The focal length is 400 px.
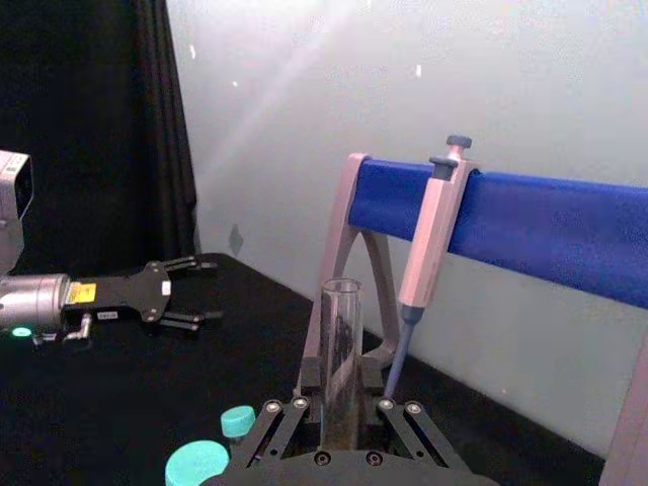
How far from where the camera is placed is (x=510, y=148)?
392 millimetres

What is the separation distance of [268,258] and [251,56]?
0.38m

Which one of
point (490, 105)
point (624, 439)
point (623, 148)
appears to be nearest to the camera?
point (624, 439)

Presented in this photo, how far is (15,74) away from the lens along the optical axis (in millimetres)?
779

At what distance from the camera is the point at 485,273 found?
1.437ft

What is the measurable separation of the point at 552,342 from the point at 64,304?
1.578 feet

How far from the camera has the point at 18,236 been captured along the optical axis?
13.25 inches

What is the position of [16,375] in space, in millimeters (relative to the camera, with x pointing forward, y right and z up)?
(495, -382, -165)

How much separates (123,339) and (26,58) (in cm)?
62.3

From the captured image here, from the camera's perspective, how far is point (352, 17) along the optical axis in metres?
0.51

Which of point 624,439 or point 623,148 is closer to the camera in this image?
point 624,439

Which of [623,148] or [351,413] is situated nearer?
[351,413]

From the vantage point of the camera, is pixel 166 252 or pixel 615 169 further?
pixel 166 252

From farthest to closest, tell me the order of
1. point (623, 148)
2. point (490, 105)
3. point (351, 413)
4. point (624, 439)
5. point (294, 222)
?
point (294, 222)
point (490, 105)
point (623, 148)
point (624, 439)
point (351, 413)

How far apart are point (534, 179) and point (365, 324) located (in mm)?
385

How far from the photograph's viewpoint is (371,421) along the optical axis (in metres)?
0.13

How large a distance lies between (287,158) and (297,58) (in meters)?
0.16

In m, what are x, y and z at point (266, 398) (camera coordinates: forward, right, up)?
(0.456, -0.063, -0.178)

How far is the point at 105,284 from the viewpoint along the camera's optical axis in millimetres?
407

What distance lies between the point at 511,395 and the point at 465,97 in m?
0.33

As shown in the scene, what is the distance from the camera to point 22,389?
46.8cm

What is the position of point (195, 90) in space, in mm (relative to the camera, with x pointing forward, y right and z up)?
(892, -282, 344)

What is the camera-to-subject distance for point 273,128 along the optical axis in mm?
697
